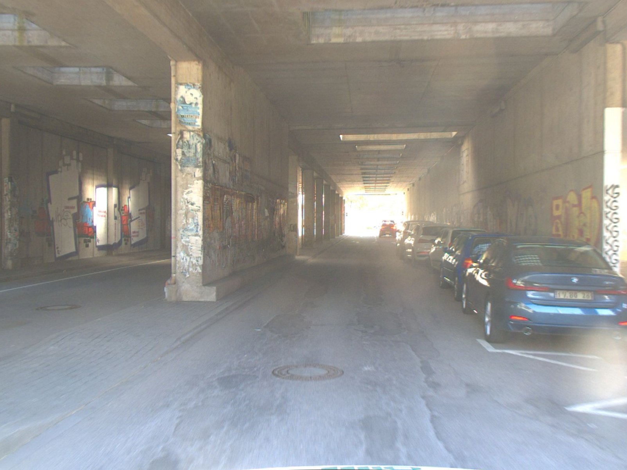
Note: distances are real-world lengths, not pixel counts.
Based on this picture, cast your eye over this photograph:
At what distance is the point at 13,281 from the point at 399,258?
15.7 m

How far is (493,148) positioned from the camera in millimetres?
20693

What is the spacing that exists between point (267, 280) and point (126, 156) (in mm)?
16928

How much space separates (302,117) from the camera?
22.6 meters

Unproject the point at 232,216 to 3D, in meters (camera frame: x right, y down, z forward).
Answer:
(-1.81, -0.39, 14.19)

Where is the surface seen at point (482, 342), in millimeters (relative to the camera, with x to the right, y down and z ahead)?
(2358, 1437, 8755)

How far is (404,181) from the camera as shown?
55.7 m

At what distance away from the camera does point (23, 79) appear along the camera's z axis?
16.5 m

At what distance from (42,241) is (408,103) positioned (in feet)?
44.5

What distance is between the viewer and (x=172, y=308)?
1083cm

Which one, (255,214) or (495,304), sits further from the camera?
(255,214)

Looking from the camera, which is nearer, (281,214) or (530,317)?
(530,317)

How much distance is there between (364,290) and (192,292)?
4747mm

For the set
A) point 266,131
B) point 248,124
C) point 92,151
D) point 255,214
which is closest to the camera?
point 248,124

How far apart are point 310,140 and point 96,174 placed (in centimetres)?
919

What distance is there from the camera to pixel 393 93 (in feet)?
60.6

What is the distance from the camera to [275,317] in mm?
10896

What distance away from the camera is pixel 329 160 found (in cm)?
3616

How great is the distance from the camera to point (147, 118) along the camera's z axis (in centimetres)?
2222

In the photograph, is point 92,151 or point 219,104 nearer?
point 219,104

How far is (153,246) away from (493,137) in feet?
65.7

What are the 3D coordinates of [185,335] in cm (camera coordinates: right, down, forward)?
(-170, 129, 853)

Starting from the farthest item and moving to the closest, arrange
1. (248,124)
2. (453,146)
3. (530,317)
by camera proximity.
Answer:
1. (453,146)
2. (248,124)
3. (530,317)
